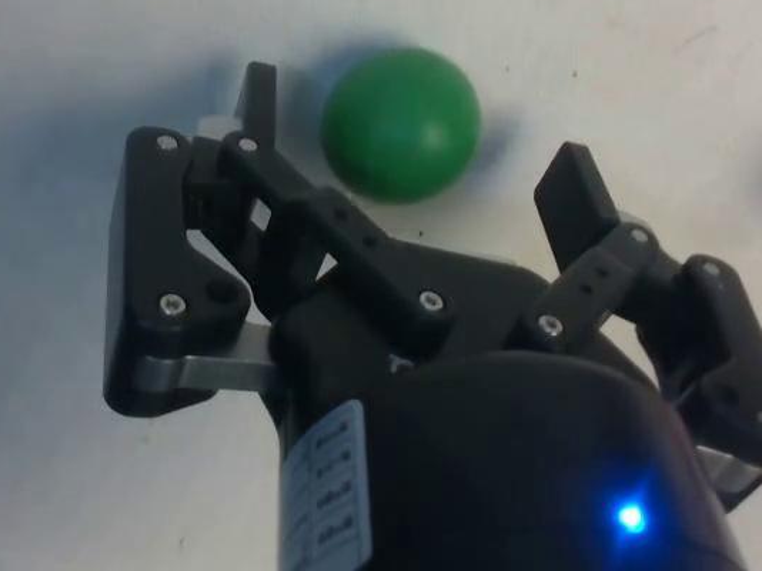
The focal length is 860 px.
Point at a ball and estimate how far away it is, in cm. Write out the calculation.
Location: (401, 114)
Edges: (321, 125), (480, 125)
Apparent size = 480 − 321 = 159 px
True size ≈ 4.3 cm
Depth = focal length × true size / apparent size = 860 × 4.3 / 159 = 23.3 cm
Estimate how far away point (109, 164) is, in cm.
26.8
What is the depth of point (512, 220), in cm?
29.8
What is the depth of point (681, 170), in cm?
29.2
